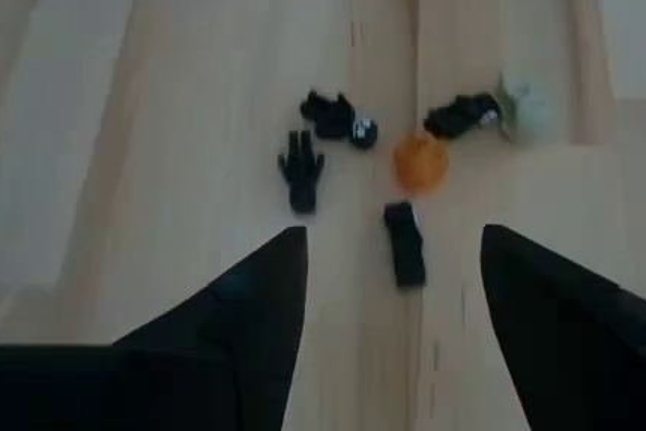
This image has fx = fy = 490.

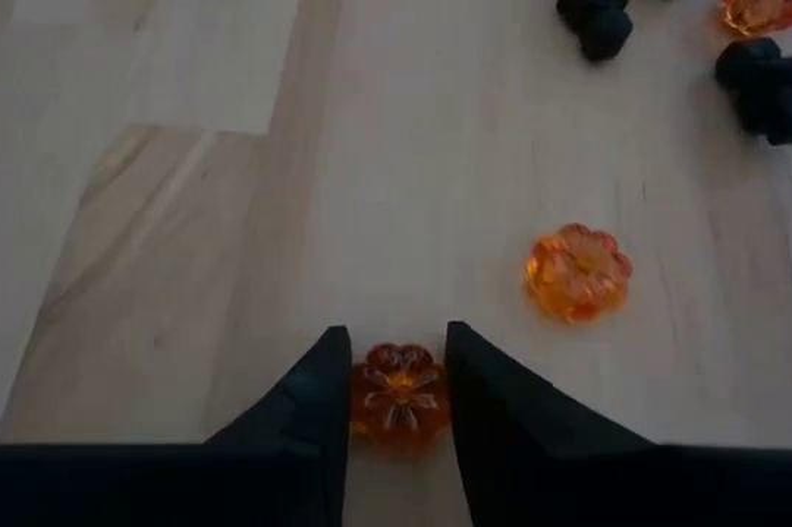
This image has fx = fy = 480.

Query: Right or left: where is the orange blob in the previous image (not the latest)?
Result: right
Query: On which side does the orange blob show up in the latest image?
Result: right
